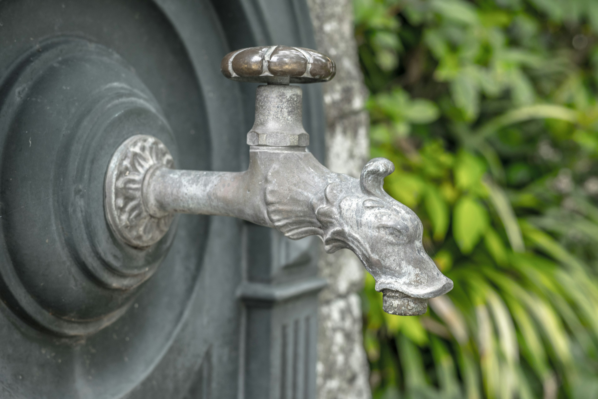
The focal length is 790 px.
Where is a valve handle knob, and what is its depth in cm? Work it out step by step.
Pixel: (277, 66)
Edge pixels: (220, 64), (335, 67)
Apparent span = √((335 - 220)² + (67 - 64)²) = 115 px
True span ≈ 5.6 cm
Depth = focal length · true span / apparent span = 790 · 5.6 / 115 = 38.5 cm
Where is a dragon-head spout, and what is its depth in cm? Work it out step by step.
Pixel: (381, 239)
Edge pixels: (343, 182), (427, 305)
Apparent span = √((427 - 343)² + (305 - 182)²) = 149 px
True span ≈ 7.1 cm
Depth = focal length · true span / apparent span = 790 · 7.1 / 149 = 37.6 cm
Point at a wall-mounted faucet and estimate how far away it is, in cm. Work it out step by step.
Pixel: (279, 185)
Edge pixels: (131, 137), (451, 283)
Apparent span = √((451 - 131)² + (283 - 137)²) = 352 px
True span ≈ 17.9 cm
Depth = focal length · true span / apparent span = 790 · 17.9 / 352 = 40.2 cm
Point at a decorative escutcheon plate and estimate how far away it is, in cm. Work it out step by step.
Pixel: (131, 191)
Edge pixels: (133, 246), (137, 134)
Apparent span = √((137 - 133)² + (246 - 134)²) = 112 px
True span ≈ 6.0 cm
Depth = focal length · true span / apparent span = 790 · 6.0 / 112 = 42.3 cm
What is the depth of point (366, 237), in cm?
37.8
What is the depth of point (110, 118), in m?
0.423
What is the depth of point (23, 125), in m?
0.389
